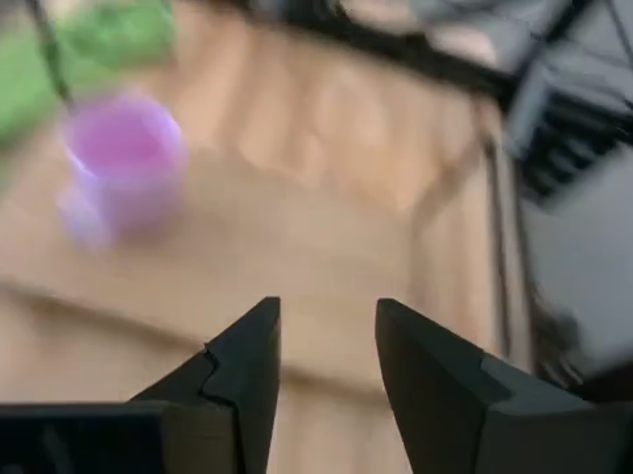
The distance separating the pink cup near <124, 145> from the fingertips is 32.9 centimeters.
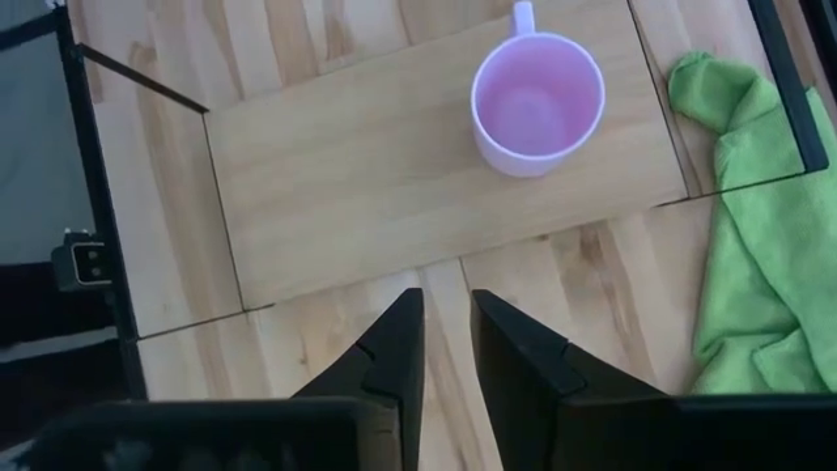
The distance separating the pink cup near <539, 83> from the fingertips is 28.0 centimeters.
